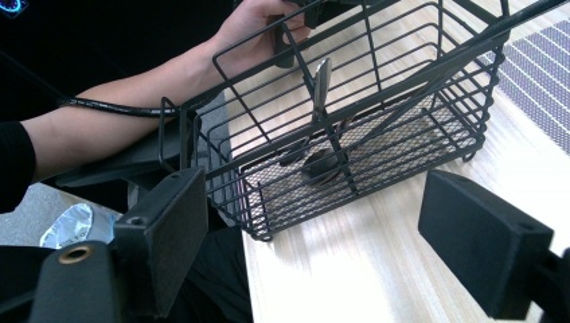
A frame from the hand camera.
In this picture, how far from the camera is pixel (28, 259)? Roughly is fine.
About 30cm.
the camera and pixel (480, 241) less than 4cm apart? Write 1 for yes and 0 for no.
0
Estimate depth: pixel (172, 150). Roughly is fine.
Pixel (172, 150) sits about 36cm away.
